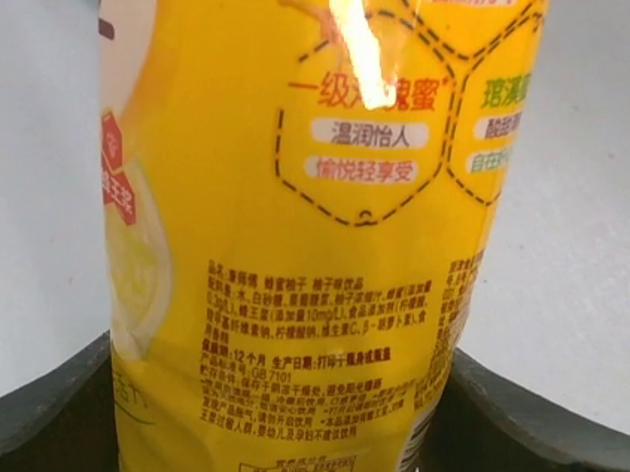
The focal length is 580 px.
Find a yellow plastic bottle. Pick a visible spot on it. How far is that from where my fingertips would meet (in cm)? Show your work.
Where the fingertips would meet: at (273, 342), depth ≈ 14.9 cm
Yellow plastic bottle: at (307, 149), depth ≈ 6.7 cm
Ahead = object depth - fingertip depth = 6.7 - 14.9 = -8.2 cm
Right of the fingertips ≈ 0.5 cm
Down from the fingertips ≈ -3.2 cm
Straight-line distance = √(ahead² + right² + down²) = √((-8.2)² + 0.5² + (-3.2)²) = 8.8 cm
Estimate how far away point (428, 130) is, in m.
0.068
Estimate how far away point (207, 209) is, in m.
0.072
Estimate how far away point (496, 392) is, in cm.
10.0
